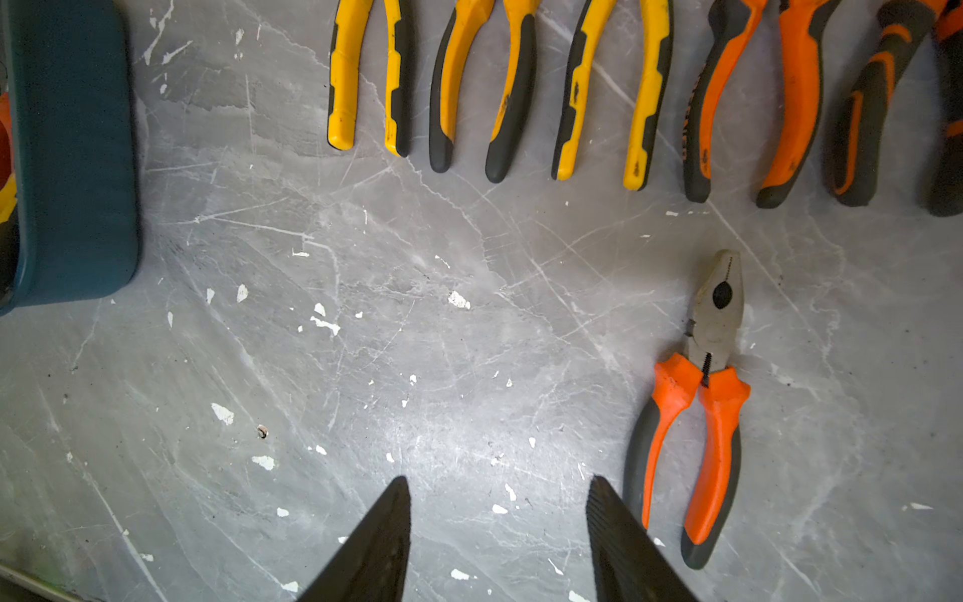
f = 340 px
In the camera's view, shifting the gripper which way, right or left, would narrow the sideways gap to the yellow-handled pliers seen at <643, 145>?

Right.

To slide the orange-handled long-nose pliers seen at <734, 36> toward the centre of the photo, which side of it should I push, right or left?

Right.

If the gripper must move toward the yellow-handled pliers seen at <643, 145>, should it shift right or left in the camera image?

Right.

Which sideways error, left or right from the camera's view, does the gripper have when the orange-handled long-nose pliers seen at <734, 36> is the reference?

Left.

